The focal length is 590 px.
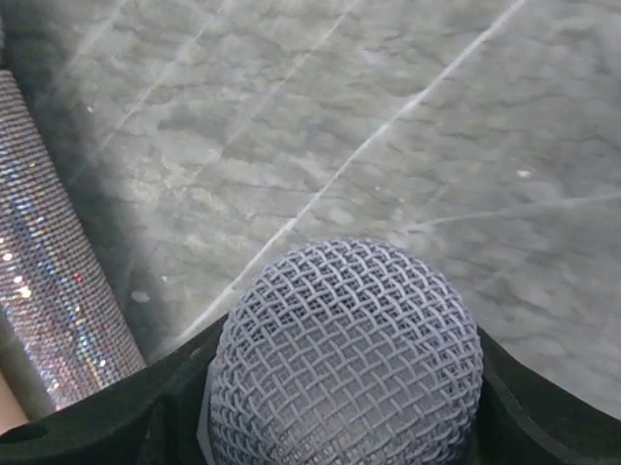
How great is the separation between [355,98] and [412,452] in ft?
0.517

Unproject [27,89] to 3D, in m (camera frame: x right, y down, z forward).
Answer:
(-0.113, -0.057, 0.251)

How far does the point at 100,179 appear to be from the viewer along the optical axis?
0.257 meters

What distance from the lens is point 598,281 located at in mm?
228

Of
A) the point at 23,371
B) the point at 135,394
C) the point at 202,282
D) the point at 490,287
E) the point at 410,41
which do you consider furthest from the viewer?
the point at 23,371

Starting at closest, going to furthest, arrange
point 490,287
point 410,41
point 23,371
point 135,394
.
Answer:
point 135,394, point 410,41, point 490,287, point 23,371

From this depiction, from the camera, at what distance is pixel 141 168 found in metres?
0.252

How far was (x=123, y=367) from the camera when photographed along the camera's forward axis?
26.0 cm

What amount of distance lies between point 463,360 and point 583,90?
15.0 centimetres

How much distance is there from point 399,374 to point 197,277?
17.6 centimetres

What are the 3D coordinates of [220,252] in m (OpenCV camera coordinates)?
(-0.038, 0.009, 0.257)

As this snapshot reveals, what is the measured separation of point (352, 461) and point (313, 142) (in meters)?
0.158

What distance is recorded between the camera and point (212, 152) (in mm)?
244

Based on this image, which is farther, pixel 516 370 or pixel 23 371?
pixel 23 371

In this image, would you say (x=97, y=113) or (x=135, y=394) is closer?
(x=135, y=394)

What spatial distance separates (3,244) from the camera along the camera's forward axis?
23.2 centimetres

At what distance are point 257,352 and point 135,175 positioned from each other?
17.0 centimetres

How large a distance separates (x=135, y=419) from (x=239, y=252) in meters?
0.174

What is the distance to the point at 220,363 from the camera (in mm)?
104

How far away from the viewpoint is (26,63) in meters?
0.248

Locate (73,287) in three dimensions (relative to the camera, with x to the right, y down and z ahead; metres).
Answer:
(-0.093, 0.022, 0.245)

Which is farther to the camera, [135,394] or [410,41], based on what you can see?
[410,41]

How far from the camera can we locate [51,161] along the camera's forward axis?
25.9cm
